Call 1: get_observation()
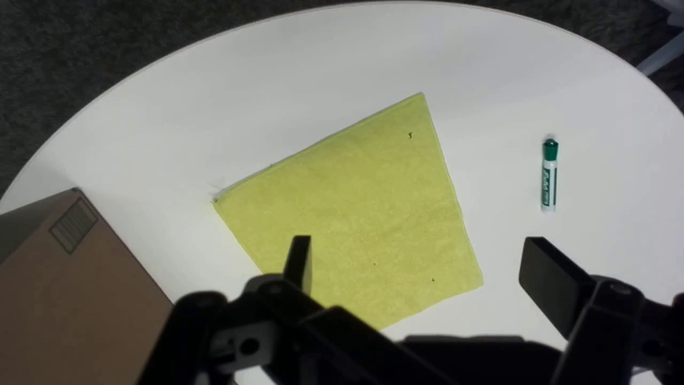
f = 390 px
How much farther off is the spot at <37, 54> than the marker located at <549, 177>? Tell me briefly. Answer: Estimated 0.592 m.
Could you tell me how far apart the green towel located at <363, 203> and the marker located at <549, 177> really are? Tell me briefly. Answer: Around 0.280 m.
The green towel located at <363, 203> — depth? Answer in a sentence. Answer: Its depth is about 0.571 m.
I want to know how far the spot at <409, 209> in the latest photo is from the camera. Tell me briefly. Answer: Maybe 0.584 m.
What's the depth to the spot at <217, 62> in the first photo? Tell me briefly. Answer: Roughly 0.452 m.
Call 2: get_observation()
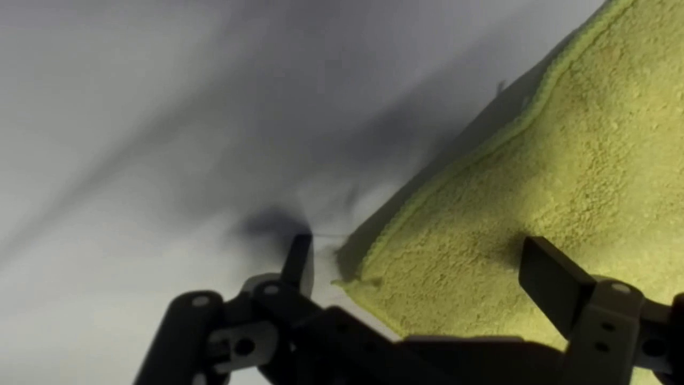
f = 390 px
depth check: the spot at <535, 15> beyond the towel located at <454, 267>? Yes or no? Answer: no
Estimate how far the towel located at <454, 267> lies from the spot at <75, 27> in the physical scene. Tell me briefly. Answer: Roughly 0.160 m.
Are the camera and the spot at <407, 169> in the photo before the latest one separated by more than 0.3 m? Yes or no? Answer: yes
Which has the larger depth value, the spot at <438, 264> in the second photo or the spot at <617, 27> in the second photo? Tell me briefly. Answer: Looks like the spot at <438, 264> in the second photo.
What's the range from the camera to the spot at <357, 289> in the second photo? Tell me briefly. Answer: About 0.169 m.
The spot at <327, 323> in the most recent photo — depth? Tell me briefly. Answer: About 0.092 m.
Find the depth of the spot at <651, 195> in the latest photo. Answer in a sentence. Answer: The depth is 0.164 m.
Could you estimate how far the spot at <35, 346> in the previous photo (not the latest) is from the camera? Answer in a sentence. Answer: Its depth is about 0.371 m.
